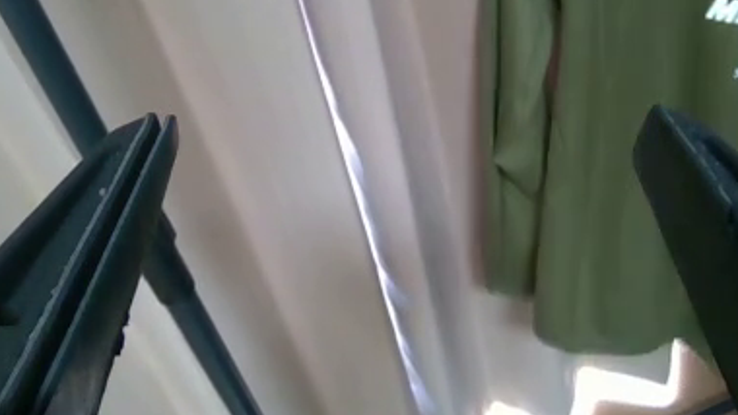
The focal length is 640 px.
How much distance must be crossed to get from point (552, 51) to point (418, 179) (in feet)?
0.596

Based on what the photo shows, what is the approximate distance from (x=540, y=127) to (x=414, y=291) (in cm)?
24.3

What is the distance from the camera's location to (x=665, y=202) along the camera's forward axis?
0.131 m

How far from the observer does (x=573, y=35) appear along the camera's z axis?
517 mm

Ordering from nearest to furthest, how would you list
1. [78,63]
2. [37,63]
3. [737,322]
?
[737,322] < [37,63] < [78,63]

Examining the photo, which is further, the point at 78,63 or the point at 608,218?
the point at 608,218

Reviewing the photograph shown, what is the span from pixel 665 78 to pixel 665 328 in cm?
31.9

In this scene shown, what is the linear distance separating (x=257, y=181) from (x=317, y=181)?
0.206ft

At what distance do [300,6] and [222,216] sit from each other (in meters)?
0.261

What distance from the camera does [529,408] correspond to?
3.457 feet

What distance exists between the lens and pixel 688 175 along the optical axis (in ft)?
0.392

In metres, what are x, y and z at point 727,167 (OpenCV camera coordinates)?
(0.066, -0.008, 0.117)

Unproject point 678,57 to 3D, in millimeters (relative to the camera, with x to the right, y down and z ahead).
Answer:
(246, -121, 494)

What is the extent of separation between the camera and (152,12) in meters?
0.497

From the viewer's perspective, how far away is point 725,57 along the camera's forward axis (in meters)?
0.479

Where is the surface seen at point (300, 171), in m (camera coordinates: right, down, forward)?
(-0.069, -0.037, 0.602)

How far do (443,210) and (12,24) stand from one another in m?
0.501

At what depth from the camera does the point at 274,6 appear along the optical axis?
18.72 inches

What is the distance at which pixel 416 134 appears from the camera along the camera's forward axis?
63.6cm

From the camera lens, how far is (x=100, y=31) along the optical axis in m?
0.471

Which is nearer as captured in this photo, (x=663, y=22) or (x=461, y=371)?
(x=663, y=22)

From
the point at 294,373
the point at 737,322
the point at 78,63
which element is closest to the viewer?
the point at 737,322
